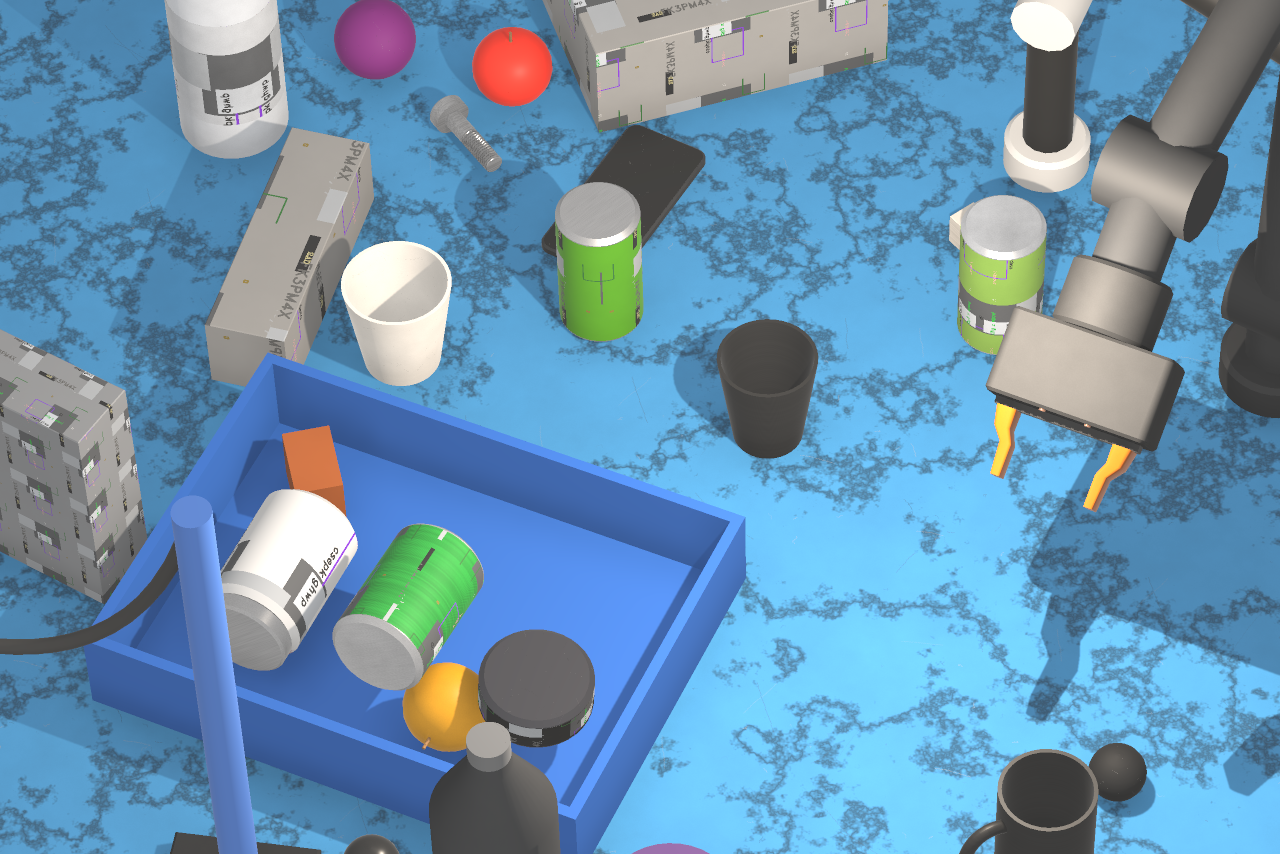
the cup at [767, 385] camera distance ... 4.23 m
camera depth of the block at [314, 464] ... 4.16 m
the bolt at [457, 123] camera depth ... 4.41 m
range to the can at [999, 267] ... 4.19 m
lens-to-surface at [645, 637] distance ... 4.11 m
